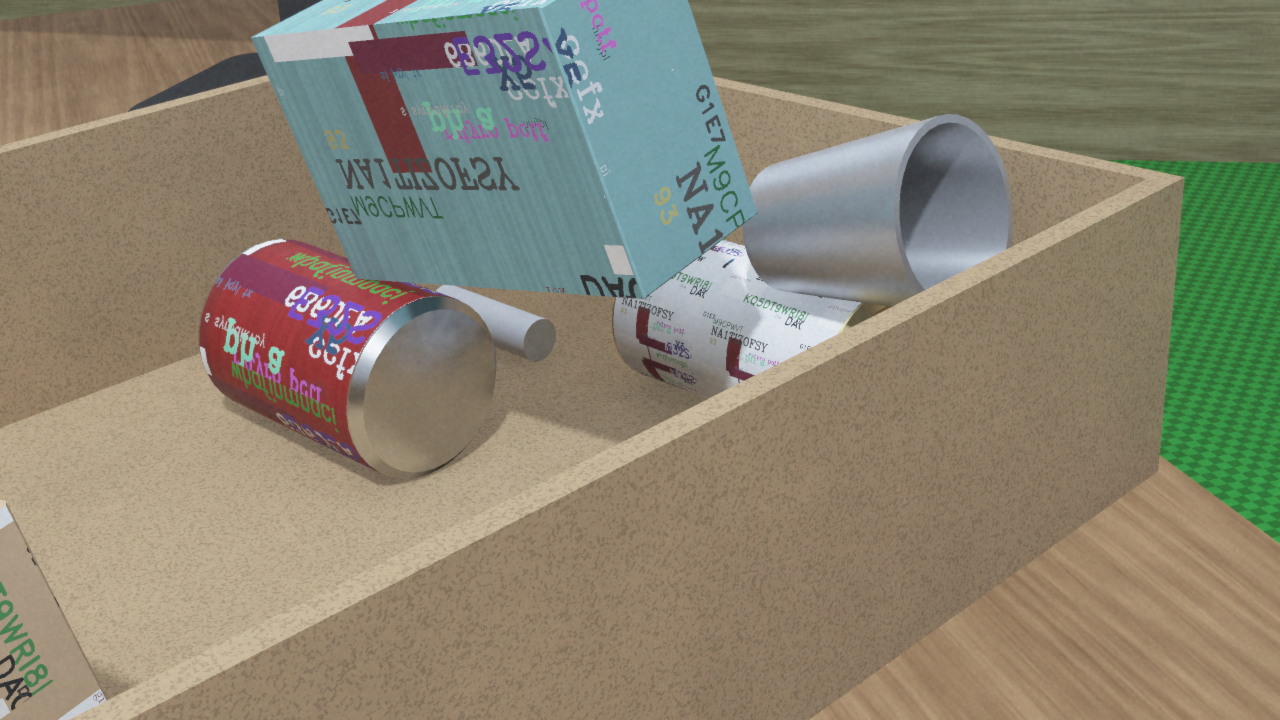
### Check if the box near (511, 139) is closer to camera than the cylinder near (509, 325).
Yes.

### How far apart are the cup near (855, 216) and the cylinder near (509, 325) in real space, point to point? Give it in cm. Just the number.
22.3

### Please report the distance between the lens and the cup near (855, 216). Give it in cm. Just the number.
61.9

